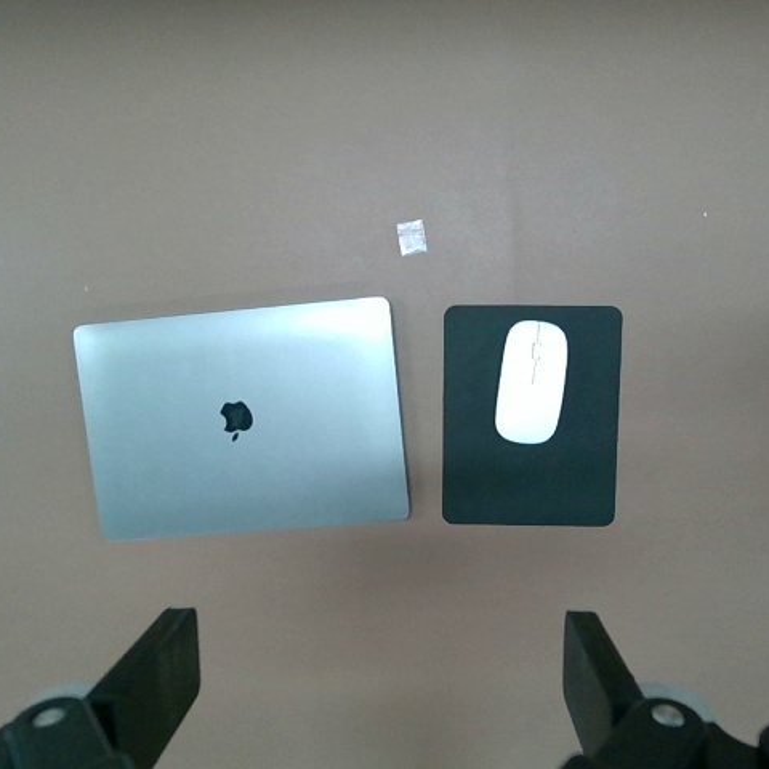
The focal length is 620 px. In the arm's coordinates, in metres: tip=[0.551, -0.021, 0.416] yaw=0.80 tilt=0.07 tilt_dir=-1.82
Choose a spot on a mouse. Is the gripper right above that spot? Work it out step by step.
Mouse: at (532, 377)
Where the gripper would land: (439, 401)
Error right in the picture ≈ 0.087 m
Error up in the picture ≈ 0.021 m
Picture right, in the arm's axes = (cos(yaw), sin(yaw)) = (cos(0.80), sin(0.80)) = (0.697, 0.717)
Picture up, in the arm's axes = (-sin(yaw), cos(yaw)) = (-0.717, 0.697)
Move = error right × picture right + error up × picture up = 0.087 × (0.697, 0.717) + 0.021 × (-0.717, 0.697) = (0.046, 0.077) m
New position = tip + move = (0.551, -0.021) + (0.046, 0.077) = (0.597, 0.056) m
Length of the move = √(0.046² + 0.077²) = 0.090 m
Lined up (within 0.02 m)? 0.090 ≥ 0.02, so no
